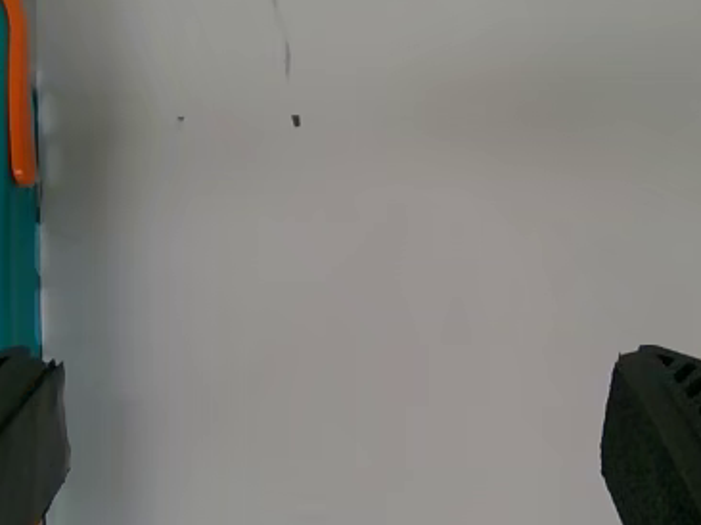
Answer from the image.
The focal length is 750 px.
What's the distance from my viewpoint to the point at (x=215, y=412)? (in inches) Return JSON.
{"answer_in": 13.8}

What distance is the point at (x=62, y=250) from the camera at? (in inches) Return JSON.
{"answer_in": 14.6}

Camera-to-point at (x=598, y=363) range? (in inches) Return JSON.
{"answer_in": 14.1}

Looking at this photo, what's the depth of the point at (x=131, y=512)? (in inches) Return JSON.
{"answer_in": 13.4}

how far away is the point at (x=357, y=280) from the camera in this shot
(in inches) Return JSON.
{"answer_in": 14.4}

Camera-to-point at (x=62, y=140) range? (in inches) Return JSON.
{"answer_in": 15.1}

